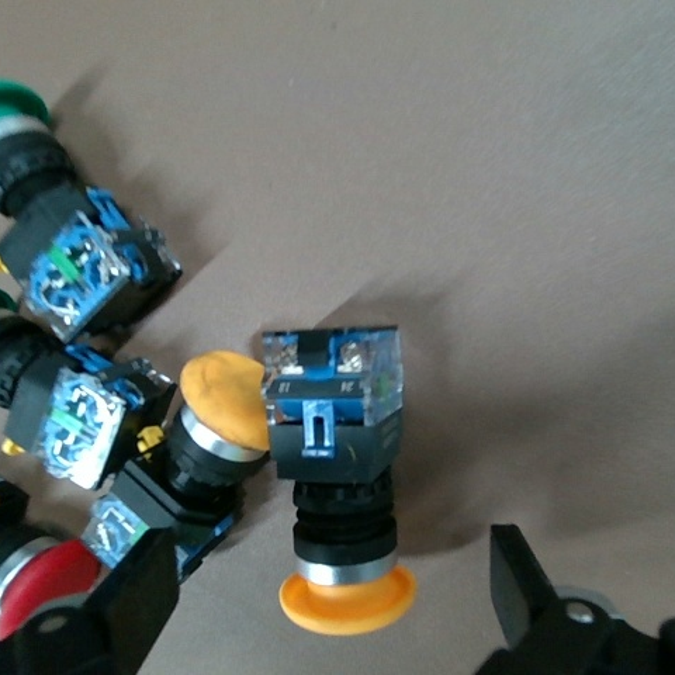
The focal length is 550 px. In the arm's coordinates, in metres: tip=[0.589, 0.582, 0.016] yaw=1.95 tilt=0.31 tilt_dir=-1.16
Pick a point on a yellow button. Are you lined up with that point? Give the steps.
Yellow button: at (335, 450)
Going straight down, the gripper lands at: (334, 537)
Offset right in the image ≈ 0.010 m
Offset up in the image ≈ 0.036 m
Image right, in the arm's axes = (cos(yaw), sin(yaw)) = (cos(1.95), sin(1.95)) = (-0.370, 0.929)
Image up, in the arm's axes = (-sin(yaw), cos(yaw)) = (-0.929, -0.370)
Move = offset right · image right + offset up · image up = 0.010 · (-0.370, 0.929) + 0.036 · (-0.929, -0.370) = (-0.037, -0.004) m
Target = tip + move = (0.589, 0.582) + (-0.037, -0.004) = (0.552, 0.578) m
Distance to move = √((-0.037)² + (-0.004)²) = 0.037 m
Lined up (within 0.02 m)? 0.037 ≥ 0.02, so no
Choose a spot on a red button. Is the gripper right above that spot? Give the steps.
Red button: at (2, 570)
Going straight down, the gripper lands at: (334, 537)
Offset right in the image ≈ -0.117 m
Offset up in the image ≈ -0.020 m
Image right, in the arm's axes = (cos(yaw), sin(yaw)) = (cos(1.95), sin(1.95)) = (-0.370, 0.929)
Image up, in the arm's axes = (-sin(yaw), cos(yaw)) = (-0.929, -0.370)
Move = offset right · image right + offset up · image up = -0.117 · (-0.370, 0.929) + (-0.020) · (-0.929, -0.370) = (0.062, -0.101) m
Target = tip + move = (0.589, 0.582) + (0.062, -0.101) = (0.651, 0.481) m
Distance to move = √(0.062² + (-0.101)²) = 0.119 m
Lined up (within 0.02 m)? 0.119 ≥ 0.02, so no
